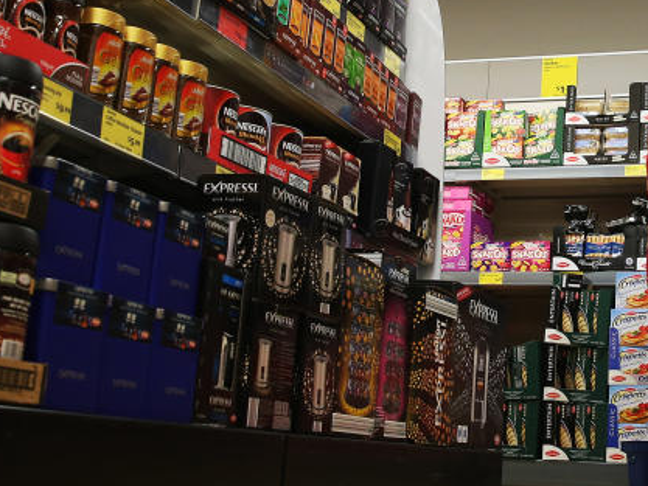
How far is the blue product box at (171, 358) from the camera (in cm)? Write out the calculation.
Edge pixels: (179, 313), (168, 421)
Actual span ≈ 15.1 cm
Apparent span = √((179 − 168)² + (421 − 313)²) = 109 px
Focal length ≈ 1110 px
Distance = focal length × actual span / apparent span = 1110 × 15.1 / 109 = 153.8 cm
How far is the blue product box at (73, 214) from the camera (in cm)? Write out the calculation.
Edge pixels: (69, 162), (61, 281)
Actual span ≈ 15.2 cm
Apparent span = √((69 − 61)² + (281 − 162)²) = 119 px
Distance = focal length × actual span / apparent span = 1110 × 15.2 / 119 = 141.8 cm
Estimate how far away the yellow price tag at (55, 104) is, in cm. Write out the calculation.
Edge pixels: (46, 78), (70, 123)
Actual span ≈ 8.0 cm
Apparent span = √((70 − 46)² + (123 − 78)²) = 51 px
Distance = focal length × actual span / apparent span = 1110 × 8.0 / 51 = 174.1 cm
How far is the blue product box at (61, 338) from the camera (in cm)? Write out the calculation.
Edge pixels: (69, 284), (61, 411)
Actual span ≈ 15.6 cm
Apparent span = √((69 − 61)² + (411 − 284)²) = 127 px
Distance = focal length × actual span / apparent span = 1110 × 15.6 / 127 = 136.3 cm
